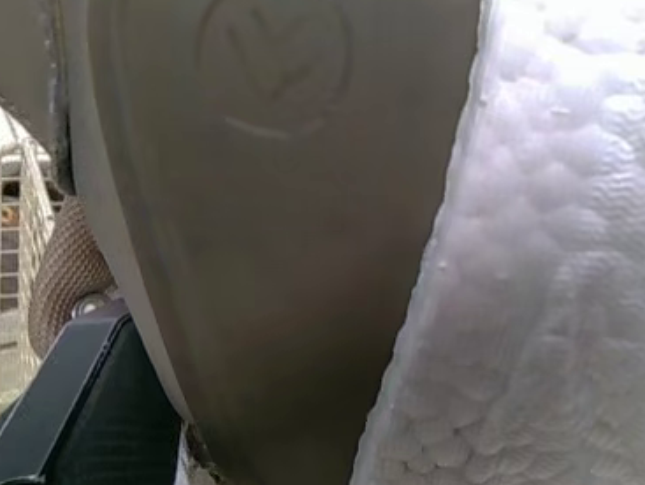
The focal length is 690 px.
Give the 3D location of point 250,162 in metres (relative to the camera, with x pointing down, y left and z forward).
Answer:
(-0.007, 0.006, 0.063)

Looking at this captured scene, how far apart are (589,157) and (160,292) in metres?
0.04

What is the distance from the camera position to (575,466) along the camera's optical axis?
64 millimetres

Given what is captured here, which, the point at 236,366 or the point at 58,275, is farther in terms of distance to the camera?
the point at 58,275

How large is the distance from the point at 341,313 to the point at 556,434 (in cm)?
2.3

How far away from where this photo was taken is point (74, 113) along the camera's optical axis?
6.7 centimetres

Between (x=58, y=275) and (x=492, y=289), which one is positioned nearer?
(x=492, y=289)

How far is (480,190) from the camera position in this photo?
5.6cm

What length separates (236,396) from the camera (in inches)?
2.76

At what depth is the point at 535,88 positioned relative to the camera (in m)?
0.06

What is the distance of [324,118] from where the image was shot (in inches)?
2.42

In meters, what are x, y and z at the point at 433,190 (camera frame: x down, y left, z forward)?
(-0.005, -0.010, 0.061)

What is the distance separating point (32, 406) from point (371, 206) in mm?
38

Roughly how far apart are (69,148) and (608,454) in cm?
6.1

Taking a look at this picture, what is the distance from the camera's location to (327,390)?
2.70 inches

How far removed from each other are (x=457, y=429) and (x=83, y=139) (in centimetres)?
4.5

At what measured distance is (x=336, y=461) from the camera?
0.237ft

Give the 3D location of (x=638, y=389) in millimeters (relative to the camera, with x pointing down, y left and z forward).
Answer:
(13, -29, 60)

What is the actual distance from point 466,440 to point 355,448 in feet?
0.04

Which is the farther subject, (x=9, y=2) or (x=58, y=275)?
(x=58, y=275)

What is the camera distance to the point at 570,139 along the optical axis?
2.12 inches
